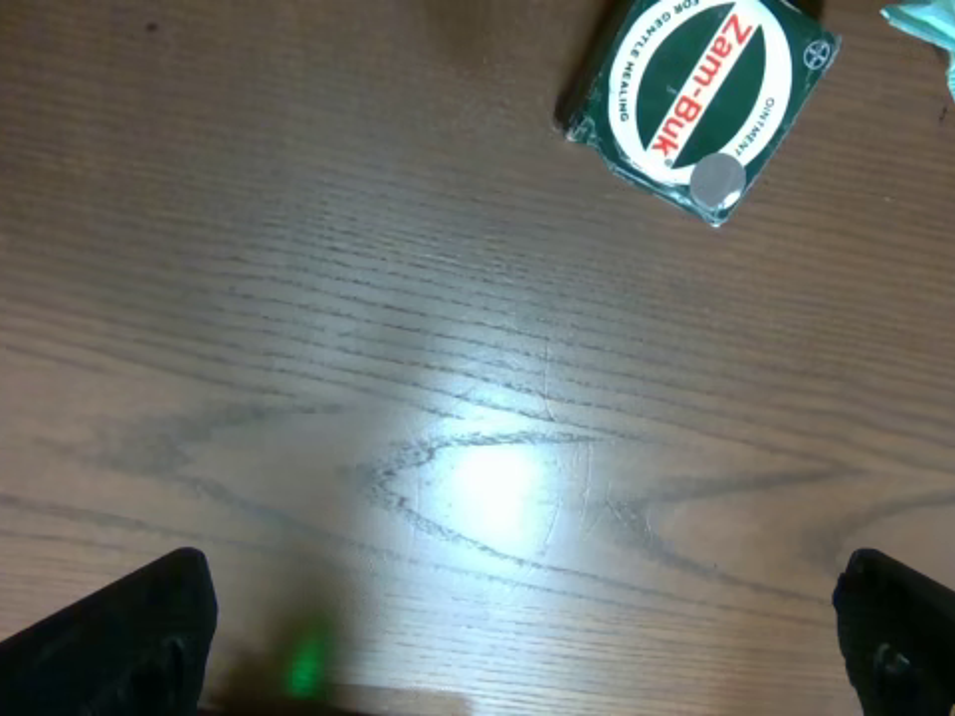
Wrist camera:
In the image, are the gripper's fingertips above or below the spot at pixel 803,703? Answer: Above.
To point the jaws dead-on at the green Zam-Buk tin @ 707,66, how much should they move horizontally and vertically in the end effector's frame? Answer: 5.5 cm right, 6.6 cm up.
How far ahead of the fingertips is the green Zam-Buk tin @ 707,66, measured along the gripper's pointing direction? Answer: Around 13.4 cm.
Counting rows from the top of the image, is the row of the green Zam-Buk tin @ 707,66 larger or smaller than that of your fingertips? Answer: Smaller.
